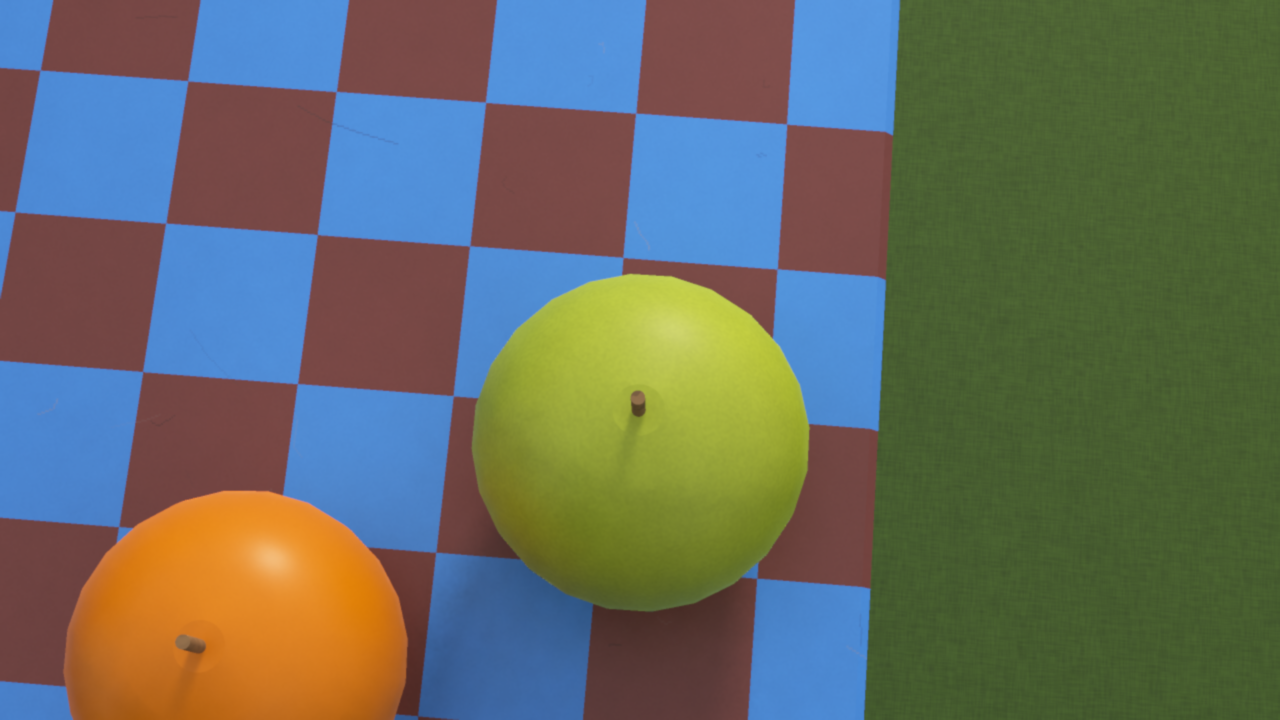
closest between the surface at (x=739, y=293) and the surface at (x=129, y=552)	the surface at (x=129, y=552)
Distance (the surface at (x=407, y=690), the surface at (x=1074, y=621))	37 inches
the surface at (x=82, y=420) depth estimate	14 inches
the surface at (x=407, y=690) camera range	14 inches
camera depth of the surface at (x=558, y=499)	12 inches
